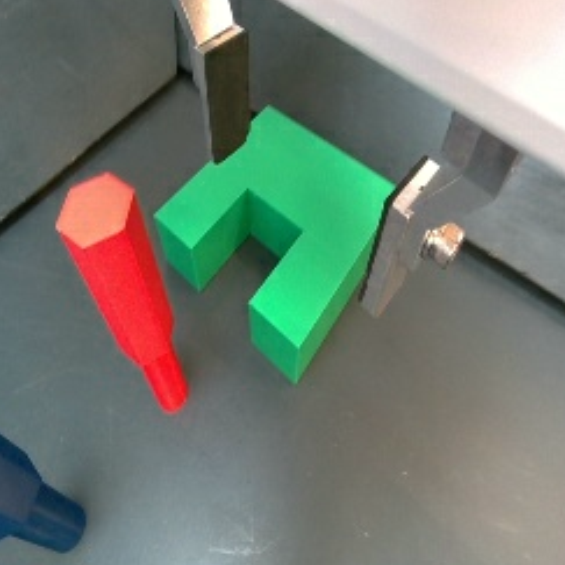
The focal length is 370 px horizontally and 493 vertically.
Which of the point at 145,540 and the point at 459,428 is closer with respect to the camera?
the point at 145,540

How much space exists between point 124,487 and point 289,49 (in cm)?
23.6

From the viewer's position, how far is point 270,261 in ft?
0.74

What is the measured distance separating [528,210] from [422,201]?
0.15 metres

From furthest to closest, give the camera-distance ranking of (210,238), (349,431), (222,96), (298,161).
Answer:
(298,161) > (210,238) > (349,431) > (222,96)

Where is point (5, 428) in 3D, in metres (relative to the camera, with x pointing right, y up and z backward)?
(-0.136, -0.054, -0.173)

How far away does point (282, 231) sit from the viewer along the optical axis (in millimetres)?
210

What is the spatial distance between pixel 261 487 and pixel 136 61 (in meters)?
0.25

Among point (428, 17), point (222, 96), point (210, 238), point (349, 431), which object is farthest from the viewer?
point (210, 238)

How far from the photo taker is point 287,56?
0.877 ft

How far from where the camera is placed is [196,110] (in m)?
0.29

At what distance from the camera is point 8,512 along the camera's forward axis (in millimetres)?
106

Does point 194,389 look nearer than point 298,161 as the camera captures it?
Yes

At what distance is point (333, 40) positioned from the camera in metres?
0.25

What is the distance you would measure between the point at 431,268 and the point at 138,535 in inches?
7.53

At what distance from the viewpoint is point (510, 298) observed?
0.713ft

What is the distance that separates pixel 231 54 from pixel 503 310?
18.2 cm

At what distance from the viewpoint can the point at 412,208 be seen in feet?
0.35

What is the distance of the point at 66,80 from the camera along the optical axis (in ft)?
0.81

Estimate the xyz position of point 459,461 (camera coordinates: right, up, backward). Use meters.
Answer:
(0.084, -0.064, -0.174)

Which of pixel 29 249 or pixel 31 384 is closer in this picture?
pixel 31 384

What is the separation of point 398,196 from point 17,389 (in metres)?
0.20

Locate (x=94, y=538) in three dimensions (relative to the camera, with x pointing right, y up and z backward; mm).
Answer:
(-82, -83, -154)
